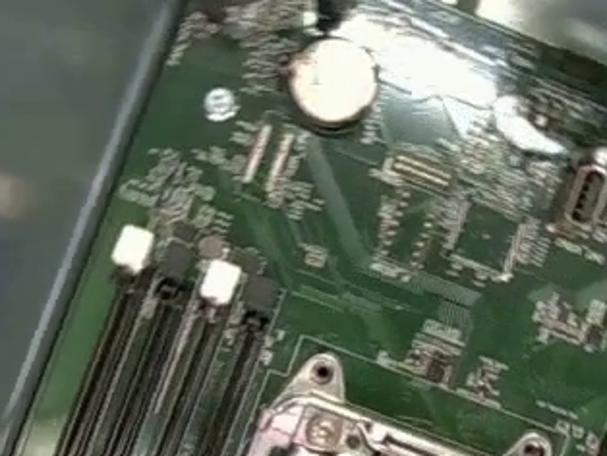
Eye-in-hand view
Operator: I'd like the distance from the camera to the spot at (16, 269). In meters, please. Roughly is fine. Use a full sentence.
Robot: The distance between the lens and the spot at (16, 269) is 0.16 meters.
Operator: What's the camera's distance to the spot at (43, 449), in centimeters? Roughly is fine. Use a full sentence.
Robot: The z-distance from the camera to the spot at (43, 449) is 18 centimeters.
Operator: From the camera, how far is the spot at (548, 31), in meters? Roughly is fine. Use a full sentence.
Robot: From the lens, the spot at (548, 31) is about 0.21 meters away.
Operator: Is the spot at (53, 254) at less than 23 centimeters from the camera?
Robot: yes
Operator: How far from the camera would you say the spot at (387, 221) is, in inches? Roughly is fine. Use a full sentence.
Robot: The spot at (387, 221) is at a depth of 8 inches.
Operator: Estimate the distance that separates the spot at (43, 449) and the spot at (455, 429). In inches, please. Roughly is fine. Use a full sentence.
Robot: The distance separating the spot at (43, 449) and the spot at (455, 429) is roughly 4 inches.
